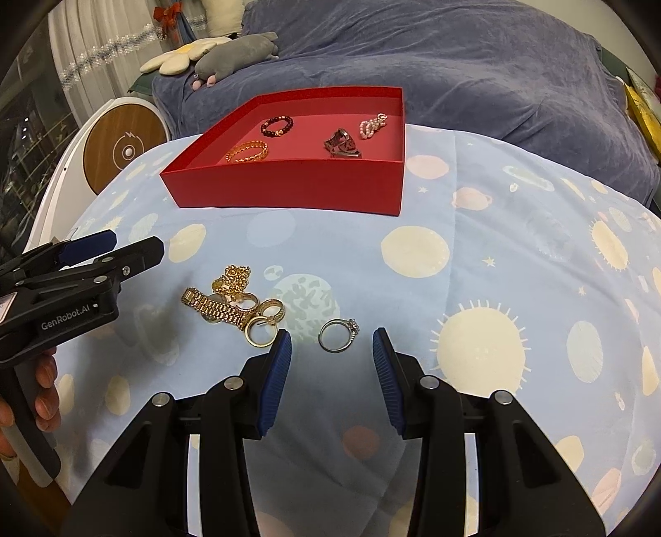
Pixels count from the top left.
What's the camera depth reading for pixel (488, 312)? 13.9 cm.
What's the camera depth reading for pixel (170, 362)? 14.3 cm.
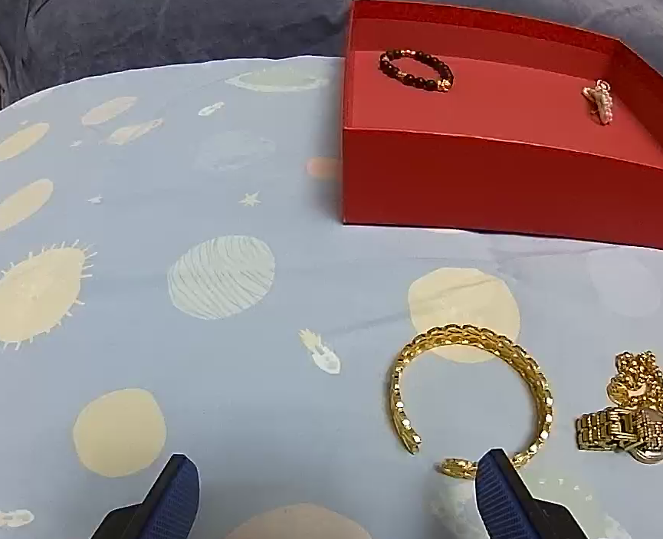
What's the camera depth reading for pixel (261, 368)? 16.6 cm.
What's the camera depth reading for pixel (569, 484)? 13.1 cm.
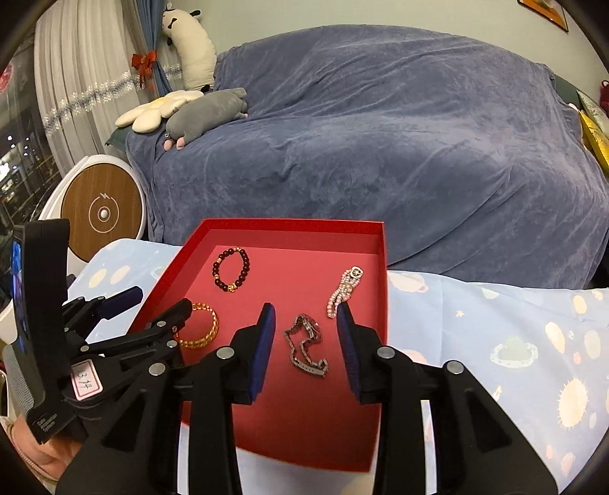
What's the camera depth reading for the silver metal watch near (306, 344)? 20.4 cm.
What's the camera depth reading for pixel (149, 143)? 85.2 cm.
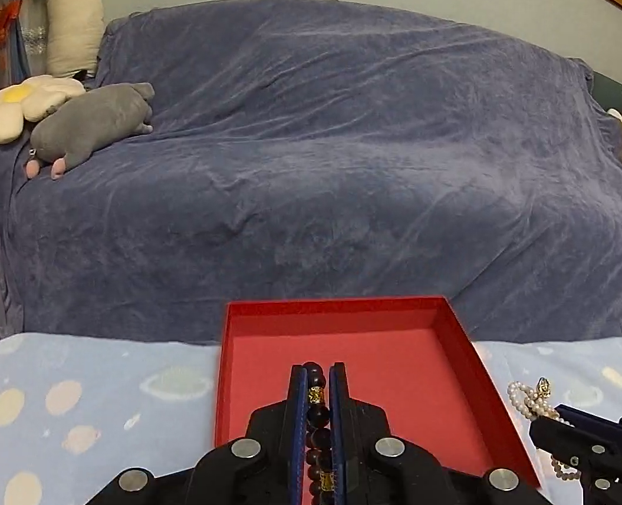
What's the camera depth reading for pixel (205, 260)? 80.8 cm.
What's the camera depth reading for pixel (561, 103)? 111.4 cm.
